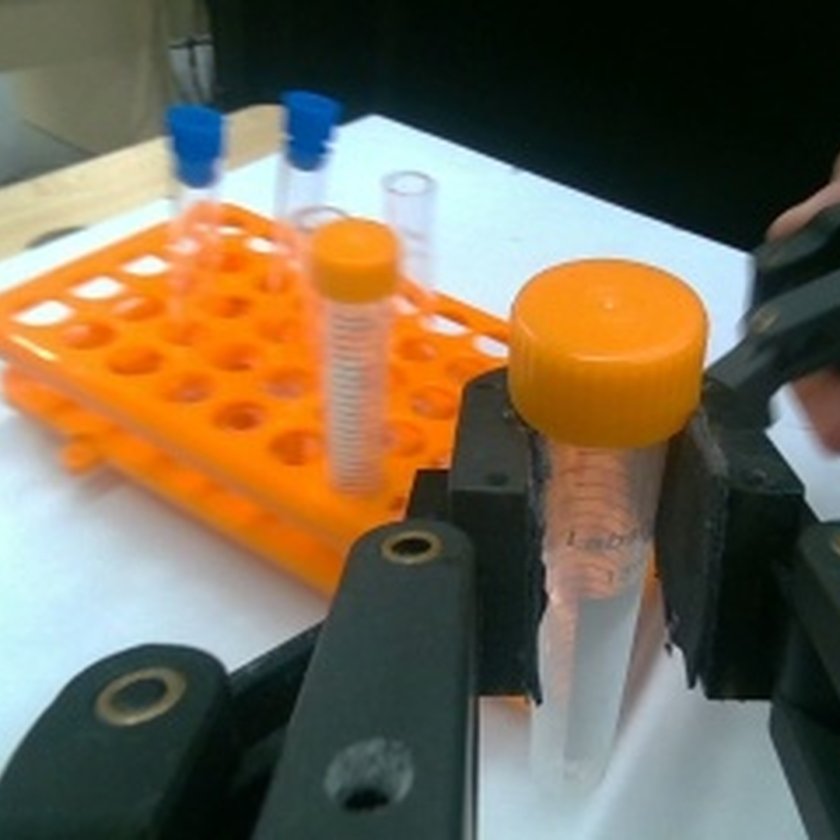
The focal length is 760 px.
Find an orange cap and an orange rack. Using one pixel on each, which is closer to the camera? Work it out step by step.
Orange cap: at (610, 327), depth ~ 8.0 cm
Orange rack: at (176, 397), depth ~ 25.0 cm
Compare the depths: 8.0 < 25.0
Closer to the camera: orange cap
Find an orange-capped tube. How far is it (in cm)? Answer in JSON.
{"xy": [351, 246], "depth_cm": 17.0}
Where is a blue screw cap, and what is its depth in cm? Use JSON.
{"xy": [197, 124], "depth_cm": 22.0}
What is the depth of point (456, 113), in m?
1.268
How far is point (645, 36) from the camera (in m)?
1.027
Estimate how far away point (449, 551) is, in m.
0.072
